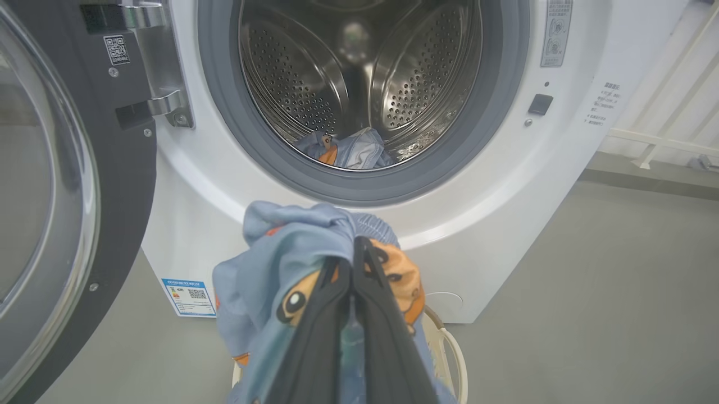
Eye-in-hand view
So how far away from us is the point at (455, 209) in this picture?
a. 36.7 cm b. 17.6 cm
a. 36.7 cm
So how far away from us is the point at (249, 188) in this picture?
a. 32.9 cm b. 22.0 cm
a. 32.9 cm
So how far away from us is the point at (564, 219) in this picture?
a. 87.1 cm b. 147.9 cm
a. 87.1 cm
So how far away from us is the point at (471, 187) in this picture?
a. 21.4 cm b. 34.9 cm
b. 34.9 cm
